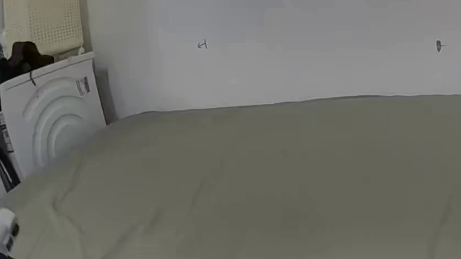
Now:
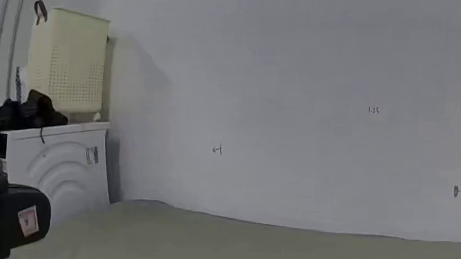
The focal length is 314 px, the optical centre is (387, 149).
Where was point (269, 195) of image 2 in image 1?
[257, 78]
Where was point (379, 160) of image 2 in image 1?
[359, 24]
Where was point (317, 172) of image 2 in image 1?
[300, 45]
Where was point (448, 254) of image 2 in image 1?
[436, 103]
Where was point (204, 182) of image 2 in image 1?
[194, 81]
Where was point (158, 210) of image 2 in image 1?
[153, 118]
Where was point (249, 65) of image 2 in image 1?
out of view
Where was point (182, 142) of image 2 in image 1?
[166, 49]
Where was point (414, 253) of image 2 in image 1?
[403, 105]
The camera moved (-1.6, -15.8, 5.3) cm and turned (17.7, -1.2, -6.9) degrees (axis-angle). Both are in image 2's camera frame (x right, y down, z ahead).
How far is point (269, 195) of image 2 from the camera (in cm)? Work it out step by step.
In image 1: (257, 78)
Lens distortion: too large to triangulate
Depth ≈ 119.6 cm
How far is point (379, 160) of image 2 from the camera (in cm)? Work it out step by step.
In image 1: (359, 24)
Lens distortion: too large to triangulate
Depth ≈ 118.0 cm
